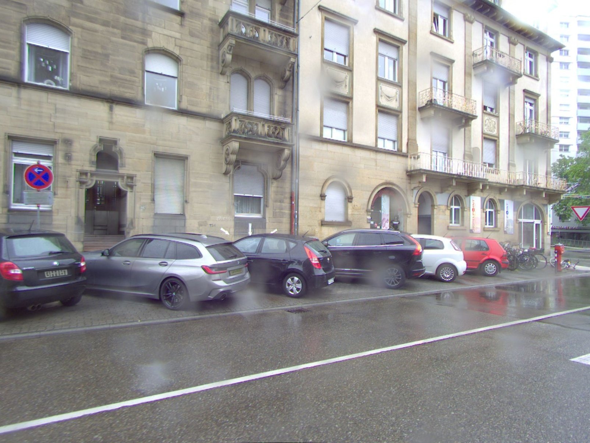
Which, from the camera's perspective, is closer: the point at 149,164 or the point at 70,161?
the point at 70,161

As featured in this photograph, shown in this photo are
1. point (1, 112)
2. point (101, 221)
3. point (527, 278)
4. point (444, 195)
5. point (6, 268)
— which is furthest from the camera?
point (444, 195)

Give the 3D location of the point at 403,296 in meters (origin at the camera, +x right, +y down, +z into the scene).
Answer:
(3.08, 2.05, 10.39)

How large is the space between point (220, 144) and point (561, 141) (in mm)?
86801

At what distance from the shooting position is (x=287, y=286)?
8.95 meters

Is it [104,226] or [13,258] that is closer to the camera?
[13,258]

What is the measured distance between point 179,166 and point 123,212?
3.57 meters

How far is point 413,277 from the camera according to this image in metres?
10.5

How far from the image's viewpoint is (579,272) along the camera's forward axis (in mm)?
15734

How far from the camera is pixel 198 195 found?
13.8m

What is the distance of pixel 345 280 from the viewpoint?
11426 mm

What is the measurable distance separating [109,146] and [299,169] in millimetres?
7705

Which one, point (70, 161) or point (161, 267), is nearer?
point (161, 267)

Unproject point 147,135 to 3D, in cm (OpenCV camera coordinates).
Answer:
(-526, -295, 1283)

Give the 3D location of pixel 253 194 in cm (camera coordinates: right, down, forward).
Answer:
(-180, -113, 1570)

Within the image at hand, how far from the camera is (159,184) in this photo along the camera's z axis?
43.5 feet

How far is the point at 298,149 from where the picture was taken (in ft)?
53.4

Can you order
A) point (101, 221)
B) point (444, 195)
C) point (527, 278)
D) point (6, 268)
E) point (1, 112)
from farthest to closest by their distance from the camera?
1. point (444, 195)
2. point (527, 278)
3. point (101, 221)
4. point (1, 112)
5. point (6, 268)

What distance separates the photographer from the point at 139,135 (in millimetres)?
12723

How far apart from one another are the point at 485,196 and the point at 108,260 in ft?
76.7

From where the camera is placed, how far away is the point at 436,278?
12497 mm

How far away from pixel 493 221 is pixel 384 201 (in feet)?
32.6

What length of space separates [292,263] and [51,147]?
8.66m
